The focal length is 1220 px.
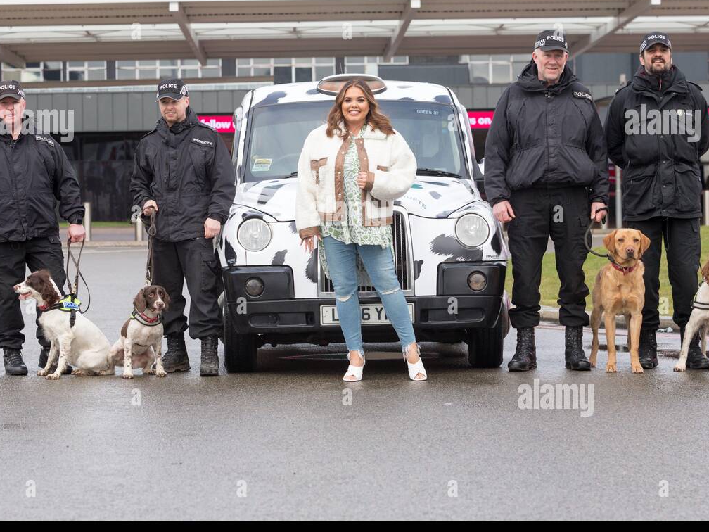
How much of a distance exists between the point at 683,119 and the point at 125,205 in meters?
44.8

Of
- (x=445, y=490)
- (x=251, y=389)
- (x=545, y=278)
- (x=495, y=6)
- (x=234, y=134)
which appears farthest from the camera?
(x=495, y=6)

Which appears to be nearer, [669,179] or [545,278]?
[669,179]

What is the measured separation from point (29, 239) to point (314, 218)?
2.32 meters

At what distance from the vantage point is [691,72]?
167 feet

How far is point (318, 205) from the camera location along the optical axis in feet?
26.2

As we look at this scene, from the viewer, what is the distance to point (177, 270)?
29.6ft

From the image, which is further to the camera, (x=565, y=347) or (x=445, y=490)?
(x=565, y=347)

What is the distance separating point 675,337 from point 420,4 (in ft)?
61.5

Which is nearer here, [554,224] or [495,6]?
[554,224]

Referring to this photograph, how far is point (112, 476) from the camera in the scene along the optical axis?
5384 millimetres

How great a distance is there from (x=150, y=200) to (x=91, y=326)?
1.01 m

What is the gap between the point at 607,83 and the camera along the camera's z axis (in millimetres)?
48481

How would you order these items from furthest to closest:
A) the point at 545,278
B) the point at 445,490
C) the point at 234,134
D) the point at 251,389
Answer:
the point at 545,278
the point at 234,134
the point at 251,389
the point at 445,490

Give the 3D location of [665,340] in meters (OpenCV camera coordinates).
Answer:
(2.85, 0.69, 11.19)

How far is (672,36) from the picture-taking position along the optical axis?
33705 millimetres

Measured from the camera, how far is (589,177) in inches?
338

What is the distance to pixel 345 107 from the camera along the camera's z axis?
7973mm

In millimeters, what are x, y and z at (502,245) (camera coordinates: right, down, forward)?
(1026, -139, 8442)

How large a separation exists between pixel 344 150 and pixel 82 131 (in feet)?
146

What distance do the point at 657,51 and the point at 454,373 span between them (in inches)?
107

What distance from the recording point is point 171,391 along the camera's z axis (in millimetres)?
7925

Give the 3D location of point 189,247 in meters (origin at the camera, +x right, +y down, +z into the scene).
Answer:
(-1.19, -0.13, 8.77)
